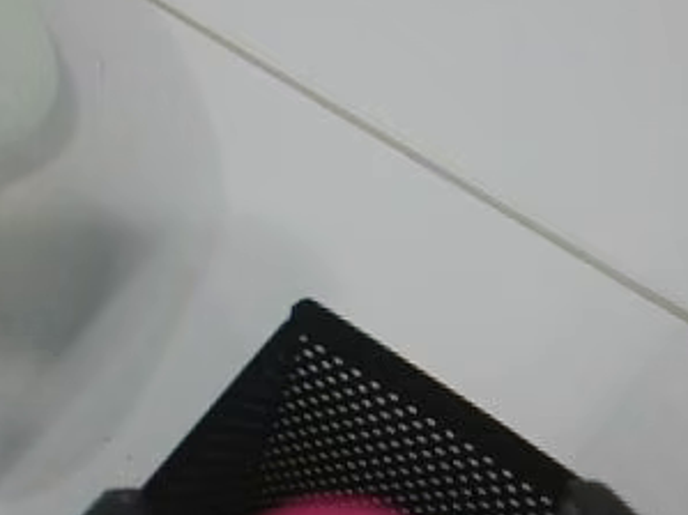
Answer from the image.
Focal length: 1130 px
Along the camera's viewing axis, the spot at pixel (578, 247) is 0.316 m out.
Along the camera's viewing axis, the spot at pixel (37, 254) is 0.284 m out.
Along the camera's viewing axis, the spot at pixel (339, 323) is 0.158 m out.
Along the camera's viewing axis, the spot at pixel (523, 251) is 0.312 m out.
Along the camera's viewing axis, the spot at pixel (638, 221) is 0.326 m out.
